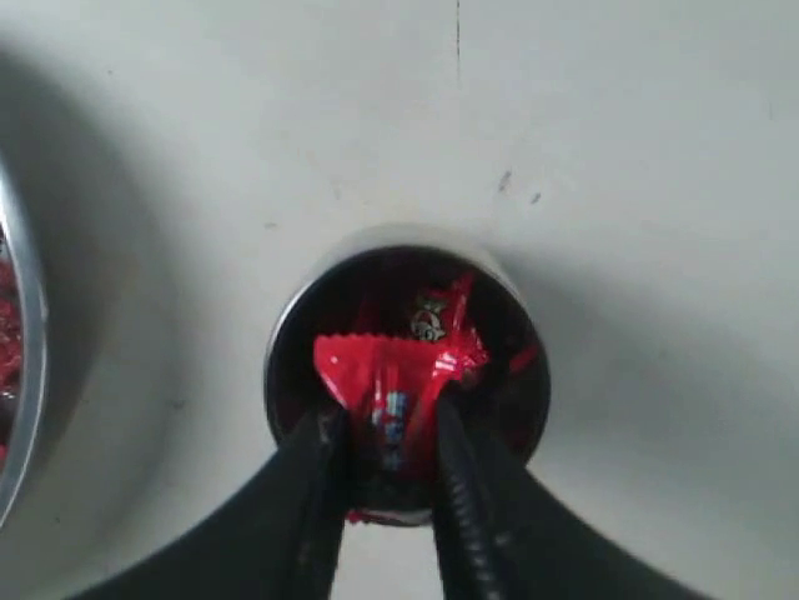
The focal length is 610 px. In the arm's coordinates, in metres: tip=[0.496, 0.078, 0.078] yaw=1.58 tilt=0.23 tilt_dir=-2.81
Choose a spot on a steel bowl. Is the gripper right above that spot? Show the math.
Steel bowl: at (20, 455)
Where the gripper would land: (394, 437)
Error right in the picture ~ -0.114 m
Error up in the picture ~ -0.034 m
Picture right, in the arm's axes = (cos(yaw), sin(yaw)) = (cos(1.58), sin(1.58)) = (-0.009, 1.000)
Picture up, in the arm's axes = (-sin(yaw), cos(yaw)) = (-1.000, -0.009)
Move = error right * picture right + error up * picture up = -0.114 * (-0.009, 1.000) + (-0.034) * (-1.000, -0.009) = (0.035, -0.114) m
Goal = tip + move = (0.496, 0.078) + (0.035, -0.114) = (0.531, -0.036) m
Length of the move = sqrt(0.035**2 + (-0.114)**2) = 0.119 m
Lined up (within 0.02 m)? 0.119 >= 0.02, so no
